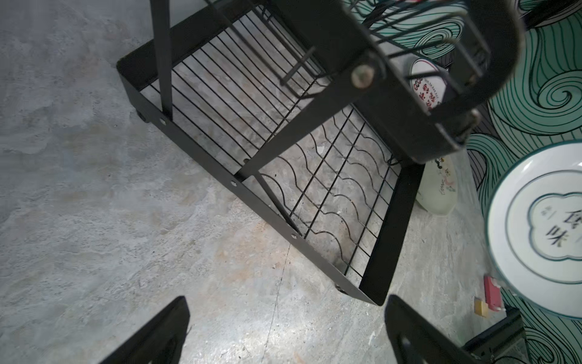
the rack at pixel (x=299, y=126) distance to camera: 11.9 cm
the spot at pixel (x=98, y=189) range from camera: 22.7 cm
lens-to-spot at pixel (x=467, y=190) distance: 58.0 cm
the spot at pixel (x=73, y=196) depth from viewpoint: 21.7 cm
